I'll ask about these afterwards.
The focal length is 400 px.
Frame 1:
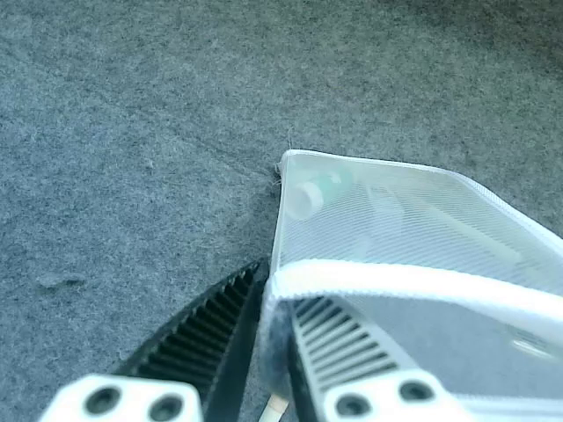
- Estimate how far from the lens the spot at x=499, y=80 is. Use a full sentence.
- The spot at x=499, y=80 has a depth from the camera of 32.0 centimeters.
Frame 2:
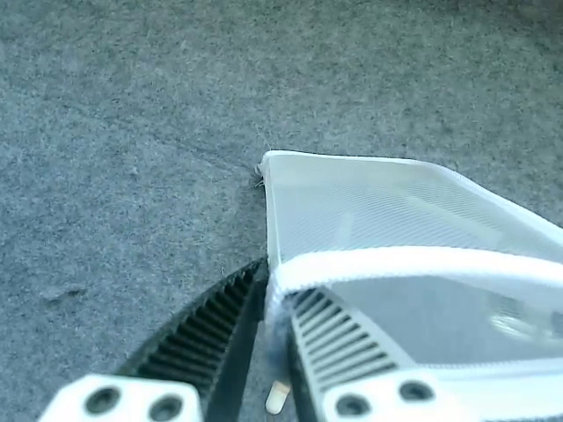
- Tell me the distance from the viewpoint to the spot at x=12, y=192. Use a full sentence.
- The distance between the camera and the spot at x=12, y=192 comes out to 29.4 centimeters.
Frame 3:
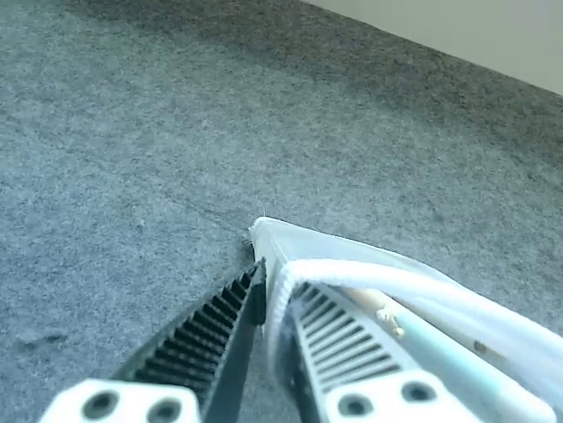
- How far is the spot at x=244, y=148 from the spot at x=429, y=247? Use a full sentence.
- The Euclidean distance from the spot at x=244, y=148 to the spot at x=429, y=247 measures 17.6 centimeters.
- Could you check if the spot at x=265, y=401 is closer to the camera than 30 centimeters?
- Yes.
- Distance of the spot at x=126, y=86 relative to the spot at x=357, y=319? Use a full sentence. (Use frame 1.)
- Going straight from the spot at x=357, y=319 to the spot at x=126, y=86 covers 27.2 centimeters.
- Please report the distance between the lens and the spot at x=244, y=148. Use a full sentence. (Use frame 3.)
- The spot at x=244, y=148 lies at roughly 35.0 centimeters from the camera.
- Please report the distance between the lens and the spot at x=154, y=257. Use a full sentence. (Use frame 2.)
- The depth of the spot at x=154, y=257 is 28.4 centimeters.
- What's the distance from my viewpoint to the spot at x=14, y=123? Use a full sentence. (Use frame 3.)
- The distance between the camera and the spot at x=14, y=123 comes out to 34.2 centimeters.
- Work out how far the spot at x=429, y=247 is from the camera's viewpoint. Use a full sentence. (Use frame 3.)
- Judging by eye, the spot at x=429, y=247 is 31.7 centimeters from the camera.
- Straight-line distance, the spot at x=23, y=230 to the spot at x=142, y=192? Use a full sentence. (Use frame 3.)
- The distance separating the spot at x=23, y=230 and the spot at x=142, y=192 is roughly 8.9 centimeters.
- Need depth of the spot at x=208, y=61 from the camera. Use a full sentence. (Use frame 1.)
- The distance between the camera and the spot at x=208, y=61 comes out to 31.2 centimeters.
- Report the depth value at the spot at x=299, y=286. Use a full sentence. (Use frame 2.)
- The spot at x=299, y=286 has a depth from the camera of 11.1 centimeters.
